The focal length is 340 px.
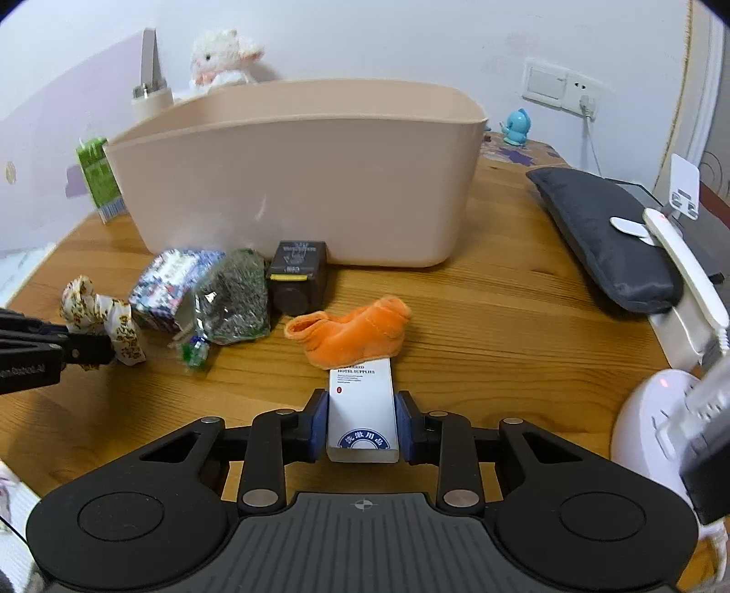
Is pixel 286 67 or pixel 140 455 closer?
pixel 140 455

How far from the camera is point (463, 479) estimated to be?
0.064 meters

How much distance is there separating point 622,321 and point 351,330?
9.03 inches

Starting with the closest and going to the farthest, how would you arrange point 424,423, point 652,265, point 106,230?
point 424,423 → point 652,265 → point 106,230

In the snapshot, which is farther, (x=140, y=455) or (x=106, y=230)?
(x=106, y=230)

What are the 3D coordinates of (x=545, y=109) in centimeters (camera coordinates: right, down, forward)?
(36.8, -42.3, 51.6)

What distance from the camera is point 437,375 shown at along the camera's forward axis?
193 millimetres

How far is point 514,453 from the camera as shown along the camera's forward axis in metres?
0.073

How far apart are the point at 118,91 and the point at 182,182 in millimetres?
679

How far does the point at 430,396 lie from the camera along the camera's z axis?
0.183 metres

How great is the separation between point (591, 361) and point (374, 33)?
64.2cm

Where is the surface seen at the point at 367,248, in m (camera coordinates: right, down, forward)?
(0.003, -0.050, 0.234)

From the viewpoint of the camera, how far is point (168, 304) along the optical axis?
198 mm

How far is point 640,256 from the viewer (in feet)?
0.688

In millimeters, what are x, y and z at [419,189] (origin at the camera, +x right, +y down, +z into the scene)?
(35, -79, 195)

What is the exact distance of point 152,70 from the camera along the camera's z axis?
1.655 feet

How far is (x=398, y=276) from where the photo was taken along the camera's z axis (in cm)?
25.2

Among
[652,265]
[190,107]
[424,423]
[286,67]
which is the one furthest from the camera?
[286,67]

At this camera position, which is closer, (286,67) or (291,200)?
(291,200)

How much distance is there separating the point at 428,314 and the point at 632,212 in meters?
0.248

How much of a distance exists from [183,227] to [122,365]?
113 millimetres

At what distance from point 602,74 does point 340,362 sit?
756mm

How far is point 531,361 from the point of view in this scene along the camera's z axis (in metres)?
0.198
